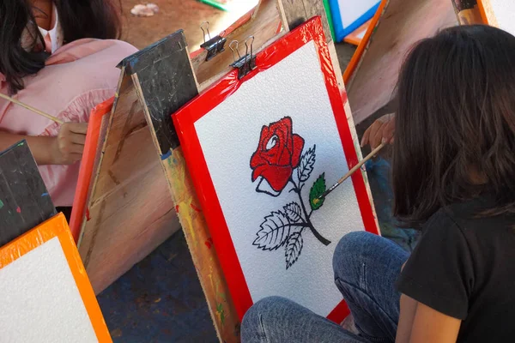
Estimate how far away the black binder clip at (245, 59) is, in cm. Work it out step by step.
Edge pixels: (236, 40), (238, 79)
Physical size: about 6.0 cm
Size in pixels = sqrt((238 - 236)^2 + (79 - 40)^2) = 39 px
Focal length: about 1340 px
Distance from the camera = focal length * physical size / size in pixels = 1340 * 6.0 / 39 = 206.2 cm
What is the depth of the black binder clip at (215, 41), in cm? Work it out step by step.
Edge pixels: (208, 21), (208, 61)
Physical size: about 6.0 cm
Size in pixels = 61 - 21 = 40 px
Distance from the camera = focal length * physical size / size in pixels = 1340 * 6.0 / 40 = 201.0 cm
